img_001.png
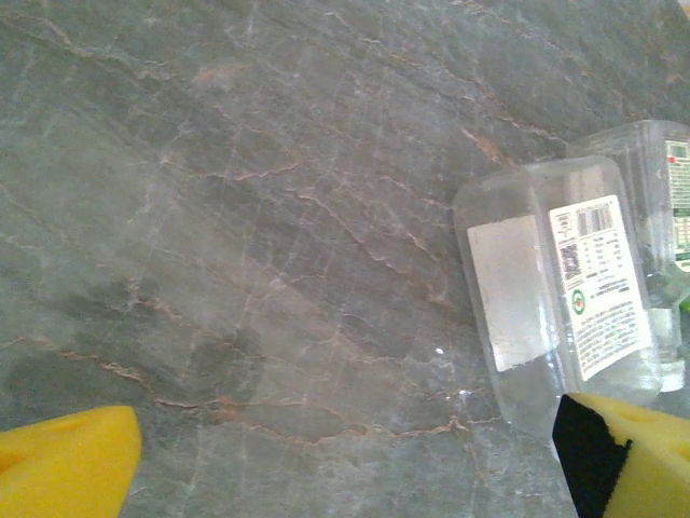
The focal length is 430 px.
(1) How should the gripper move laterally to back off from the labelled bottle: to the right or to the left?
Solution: left
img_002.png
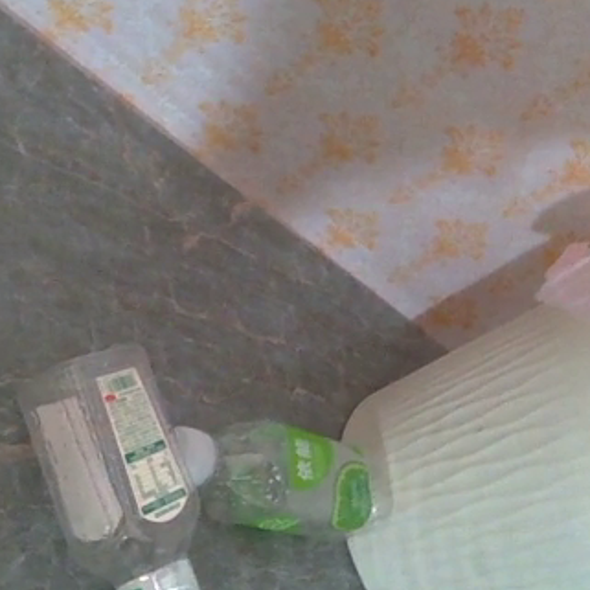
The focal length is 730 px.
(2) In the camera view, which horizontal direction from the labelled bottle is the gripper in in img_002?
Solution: right
